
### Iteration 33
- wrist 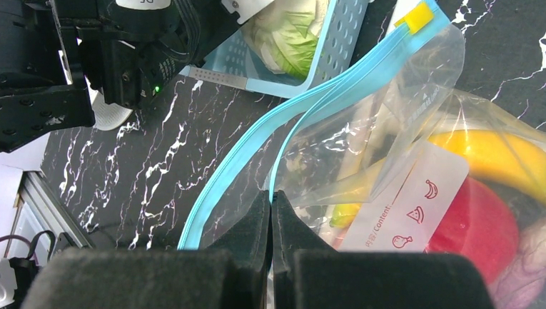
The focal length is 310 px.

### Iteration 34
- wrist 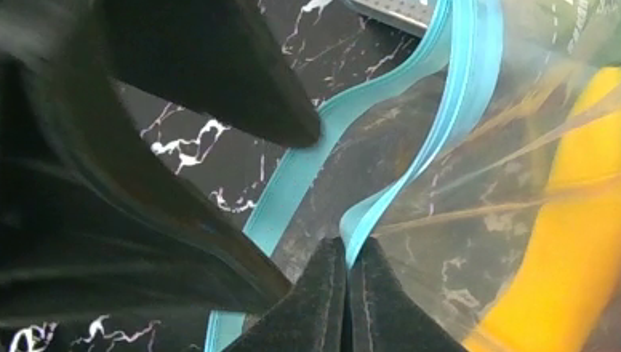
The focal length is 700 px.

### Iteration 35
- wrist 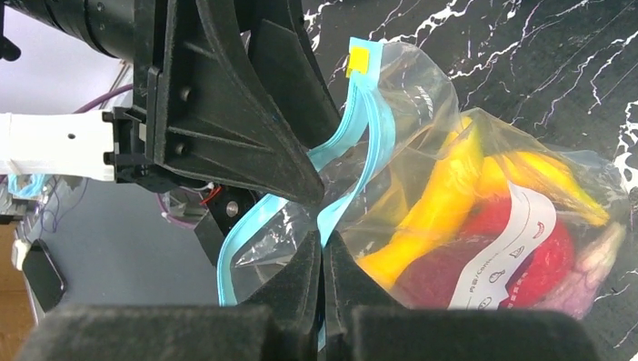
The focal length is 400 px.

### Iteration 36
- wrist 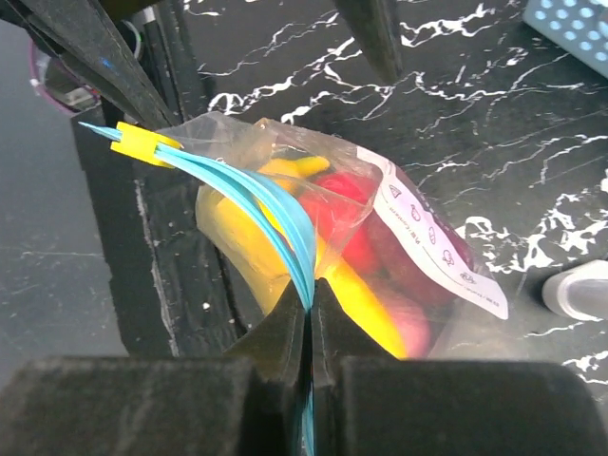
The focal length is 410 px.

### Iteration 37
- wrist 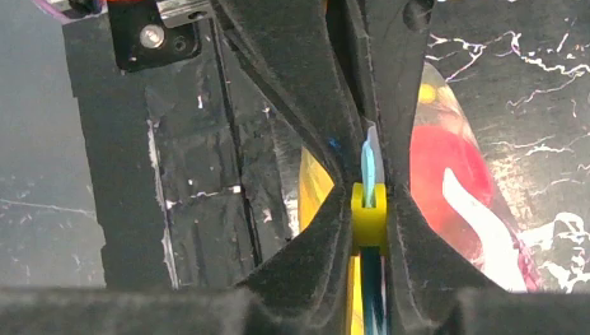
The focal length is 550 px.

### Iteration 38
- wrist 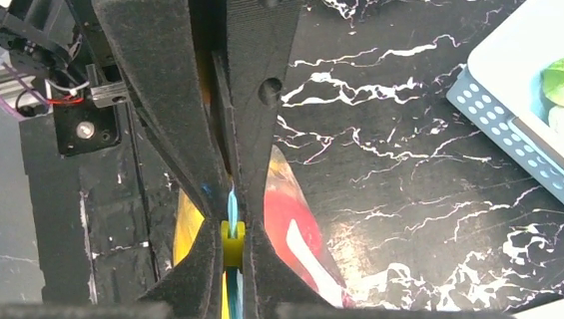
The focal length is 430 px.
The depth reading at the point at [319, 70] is 48.1 cm.
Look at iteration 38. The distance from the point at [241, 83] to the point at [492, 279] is 39.1 cm.
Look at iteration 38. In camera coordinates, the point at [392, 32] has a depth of 49.3 cm.
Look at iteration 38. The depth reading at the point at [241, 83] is 12.8 cm.
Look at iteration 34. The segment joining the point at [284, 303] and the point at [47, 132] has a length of 5.1 cm.
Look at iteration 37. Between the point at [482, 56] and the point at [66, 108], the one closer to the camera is the point at [482, 56].
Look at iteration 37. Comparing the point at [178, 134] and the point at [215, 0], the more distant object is the point at [178, 134].
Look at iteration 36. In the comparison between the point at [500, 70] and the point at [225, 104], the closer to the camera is the point at [500, 70].
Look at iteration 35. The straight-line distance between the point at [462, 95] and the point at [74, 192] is 71.3 cm.
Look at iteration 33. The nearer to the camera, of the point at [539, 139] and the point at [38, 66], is the point at [38, 66].
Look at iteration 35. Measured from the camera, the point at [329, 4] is 47.1 cm away.
